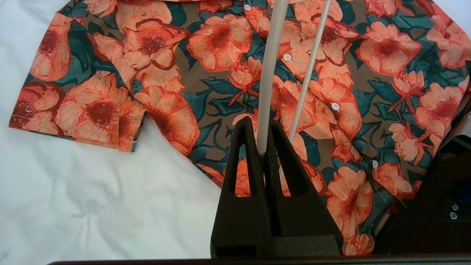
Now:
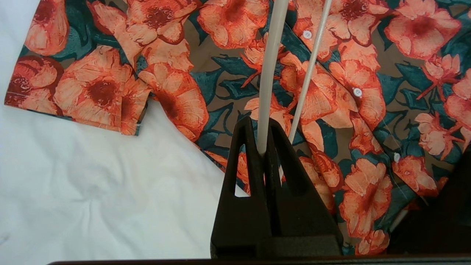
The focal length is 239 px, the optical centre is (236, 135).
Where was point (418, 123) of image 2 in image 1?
[391, 132]
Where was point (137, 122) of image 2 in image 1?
[134, 139]
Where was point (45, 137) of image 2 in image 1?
[46, 156]
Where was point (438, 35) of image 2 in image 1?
[402, 55]
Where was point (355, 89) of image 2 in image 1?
[333, 104]
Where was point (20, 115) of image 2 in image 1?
[23, 136]
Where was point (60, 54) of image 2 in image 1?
[62, 80]
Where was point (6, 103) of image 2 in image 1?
[10, 125]
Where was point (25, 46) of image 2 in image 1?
[30, 74]
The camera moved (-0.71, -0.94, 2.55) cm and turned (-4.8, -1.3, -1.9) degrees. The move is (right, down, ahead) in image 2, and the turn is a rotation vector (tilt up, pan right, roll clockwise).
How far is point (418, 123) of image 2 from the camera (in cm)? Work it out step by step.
In image 1: (391, 132)
Lens distortion: small
Without the rotation = (391, 132) rotated by (4.8, 1.3, 1.9) degrees = (400, 117)
Parallax in x = 400 - 418 = -18 px
Pixels from centre = 400 - 236 = 164 px
Depth = (focal length * move right - pixels from centre * move ahead) / parallax = (239 * (-0.71) - 164 * 2.55) / (-18) = (-169.69 - 418.2) / (-18) = -587.89 / (-18) = 32.7 cm
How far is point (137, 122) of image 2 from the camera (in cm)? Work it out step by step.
In image 1: (134, 139)
Lens distortion: small
Without the rotation = (134, 139) rotated by (4.8, 1.3, 1.9) degrees = (140, 116)
Parallax in y = 116 - 122 = -6 px, too small to triangulate
Depth by eye: about 28.9 cm
